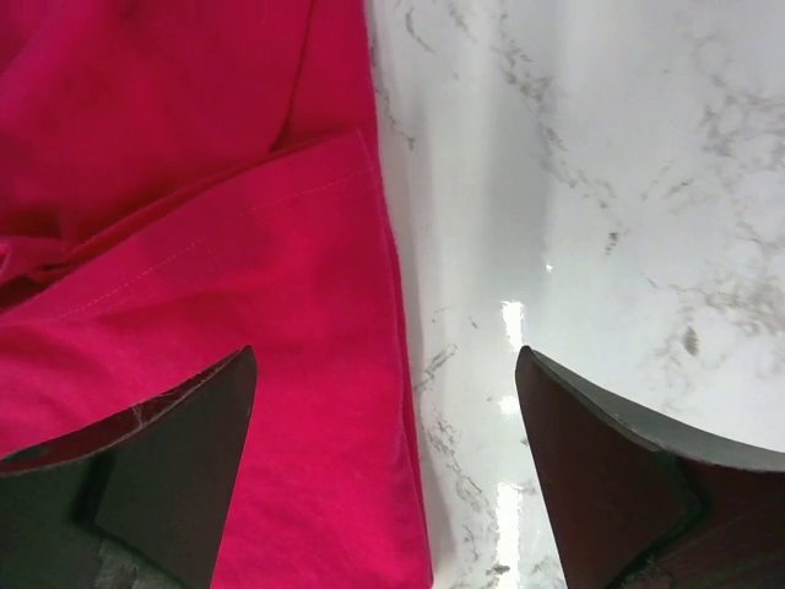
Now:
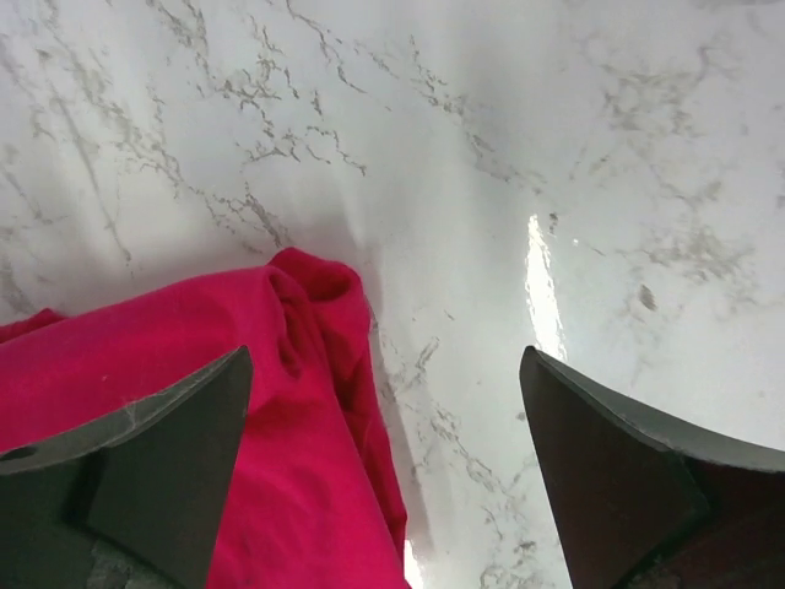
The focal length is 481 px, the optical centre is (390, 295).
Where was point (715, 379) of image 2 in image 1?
[737, 436]
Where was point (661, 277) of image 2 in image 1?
[711, 322]
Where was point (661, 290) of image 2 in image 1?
[708, 335]
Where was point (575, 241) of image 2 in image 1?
[631, 267]
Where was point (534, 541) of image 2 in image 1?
[509, 566]
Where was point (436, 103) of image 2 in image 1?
[513, 81]
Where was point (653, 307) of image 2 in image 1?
[694, 352]
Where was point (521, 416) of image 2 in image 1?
[527, 441]
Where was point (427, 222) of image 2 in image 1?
[472, 216]
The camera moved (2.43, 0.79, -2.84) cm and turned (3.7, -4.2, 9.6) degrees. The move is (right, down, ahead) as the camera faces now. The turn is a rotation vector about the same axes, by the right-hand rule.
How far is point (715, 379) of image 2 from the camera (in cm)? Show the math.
In image 1: (737, 436)
Lens distortion: small
Corrected for the turn = (737, 436) rotated by (-3.7, 4.2, -9.6) degrees = (824, 412)
Parallax in x = 824 - 715 = 109 px
Pixels from centre = 824 - 390 = 434 px
Depth = (focal length · move right - pixels from centre · move ahead) / parallax = (481 · 2.43 - 434 · (-2.84)) / 109 = (1168.83 - (-1232.56)) / 109 = 2401.39 / 109 = 22.0 cm
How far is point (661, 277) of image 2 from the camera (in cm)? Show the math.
In image 1: (711, 322)
Lens distortion: small
Corrected for the turn = (711, 322) rotated by (-3.7, 4.2, -9.6) degrees = (768, 295)
Parallax in x = 768 - 661 = 107 px
Pixels from centre = 768 - 390 = 378 px
Depth = (focal length · move right - pixels from centre · move ahead) / parallax = (481 · 2.43 - 378 · (-2.84)) / 107 = (1168.83 - (-1073.52)) / 107 = 2242.35 / 107 = 21.0 cm
